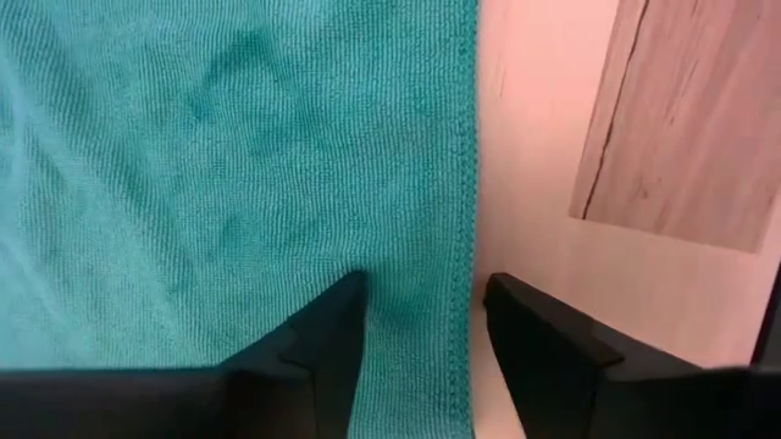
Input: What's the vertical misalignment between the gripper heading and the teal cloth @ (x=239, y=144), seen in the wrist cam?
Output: 4.0 cm up
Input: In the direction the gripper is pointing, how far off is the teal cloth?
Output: about 0.7 cm
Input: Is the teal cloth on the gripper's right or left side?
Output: left
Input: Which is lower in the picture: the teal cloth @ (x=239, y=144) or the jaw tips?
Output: the jaw tips
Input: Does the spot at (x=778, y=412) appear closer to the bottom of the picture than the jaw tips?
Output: yes
